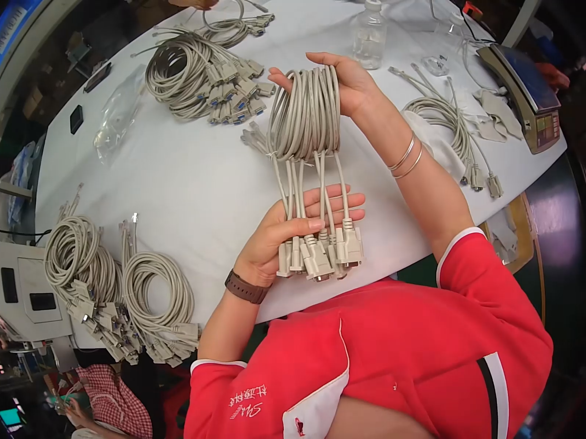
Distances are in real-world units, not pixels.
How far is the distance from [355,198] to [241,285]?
181 millimetres

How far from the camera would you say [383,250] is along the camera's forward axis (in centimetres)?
36.4

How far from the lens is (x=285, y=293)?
36.6 cm

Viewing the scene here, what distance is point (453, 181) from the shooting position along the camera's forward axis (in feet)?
0.803

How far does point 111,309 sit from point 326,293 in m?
0.406

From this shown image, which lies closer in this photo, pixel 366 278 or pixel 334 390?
pixel 334 390

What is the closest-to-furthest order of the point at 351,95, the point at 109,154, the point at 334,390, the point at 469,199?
the point at 334,390 < the point at 351,95 < the point at 469,199 < the point at 109,154

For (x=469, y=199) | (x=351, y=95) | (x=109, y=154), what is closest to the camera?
(x=351, y=95)

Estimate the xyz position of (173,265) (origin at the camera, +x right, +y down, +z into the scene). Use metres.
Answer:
(-0.214, 0.084, 0.359)

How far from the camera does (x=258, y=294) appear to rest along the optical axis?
0.938 feet

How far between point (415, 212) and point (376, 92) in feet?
0.560

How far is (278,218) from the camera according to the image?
0.269 m

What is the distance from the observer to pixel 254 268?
0.283 metres

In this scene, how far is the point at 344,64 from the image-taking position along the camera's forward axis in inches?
9.06

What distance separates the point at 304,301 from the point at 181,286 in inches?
8.65

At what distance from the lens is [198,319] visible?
0.374 m

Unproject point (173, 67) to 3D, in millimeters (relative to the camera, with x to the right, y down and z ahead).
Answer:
(-283, -370, 395)

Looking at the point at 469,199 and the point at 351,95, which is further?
the point at 469,199

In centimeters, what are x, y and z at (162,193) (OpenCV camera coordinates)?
(-28.0, -5.7, 42.4)

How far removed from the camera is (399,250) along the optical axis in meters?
0.362

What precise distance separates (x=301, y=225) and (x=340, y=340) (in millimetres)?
131

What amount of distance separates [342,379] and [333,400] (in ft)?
0.064
